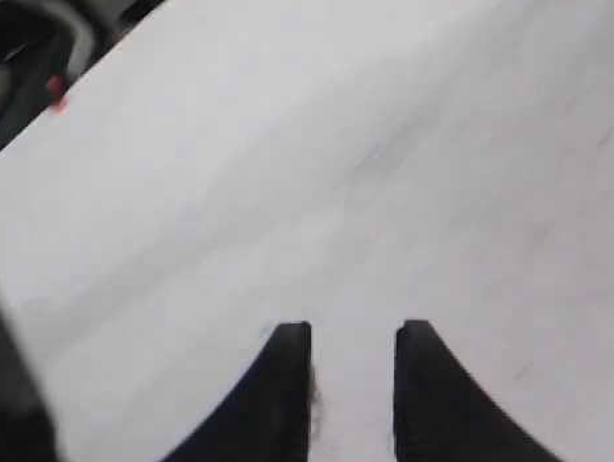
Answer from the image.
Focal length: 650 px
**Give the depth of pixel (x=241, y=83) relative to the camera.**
Roughly 52.0 cm

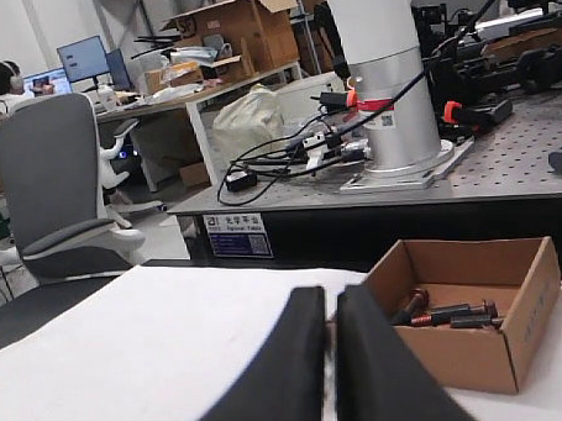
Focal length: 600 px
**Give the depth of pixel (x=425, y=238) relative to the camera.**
Roughly 66.7 cm

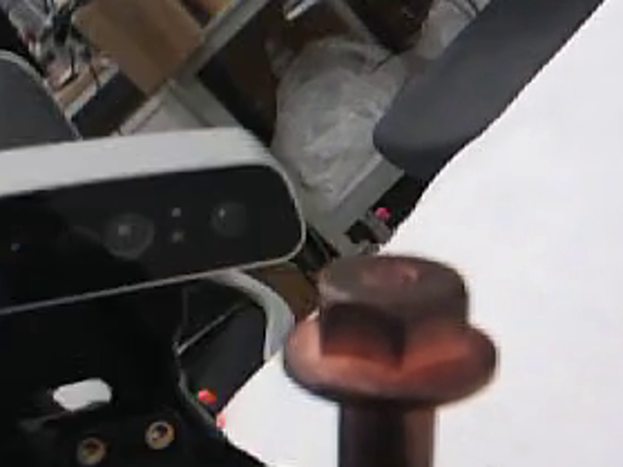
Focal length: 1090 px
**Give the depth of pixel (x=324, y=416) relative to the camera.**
Roughly 58.6 cm

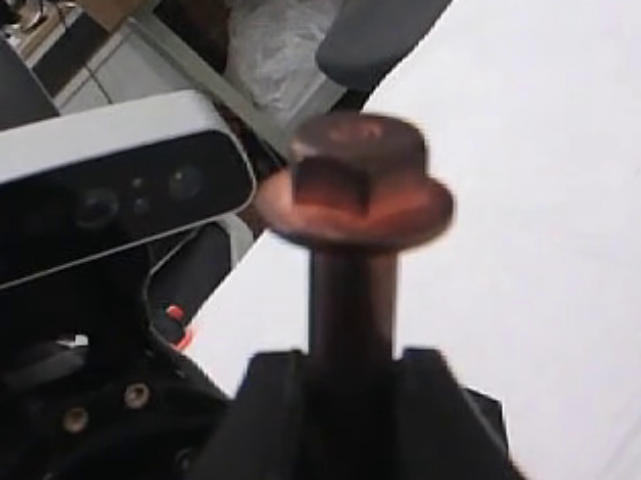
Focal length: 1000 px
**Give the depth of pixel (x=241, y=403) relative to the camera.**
Roughly 10.5 cm

